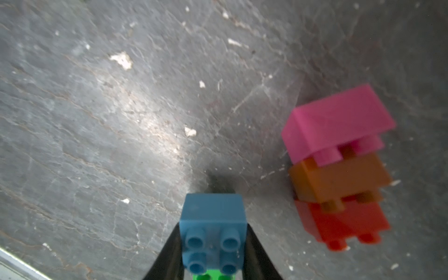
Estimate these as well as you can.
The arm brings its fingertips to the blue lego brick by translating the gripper 0 centimeters left, 2 centimeters up and 1 centimeter back.
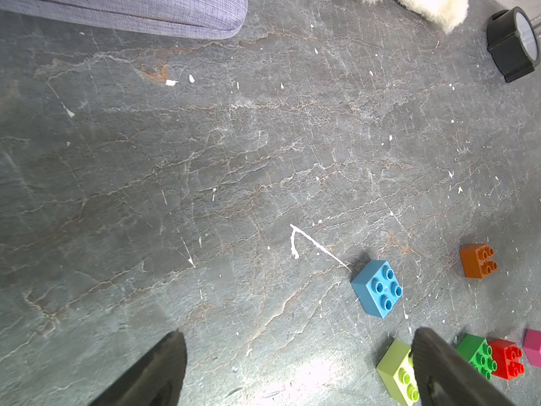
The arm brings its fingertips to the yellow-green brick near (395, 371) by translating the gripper 8 centimeters right, 13 centimeters down and 7 centimeters forward.
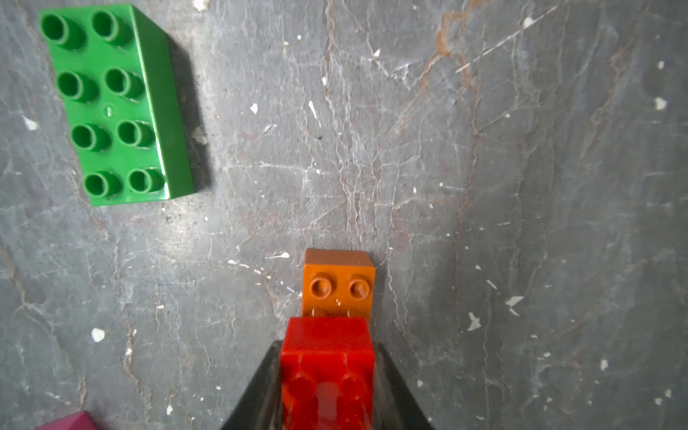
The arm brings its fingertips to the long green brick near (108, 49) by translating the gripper 8 centimeters left, 10 centimeters up and 4 centimeters forward.
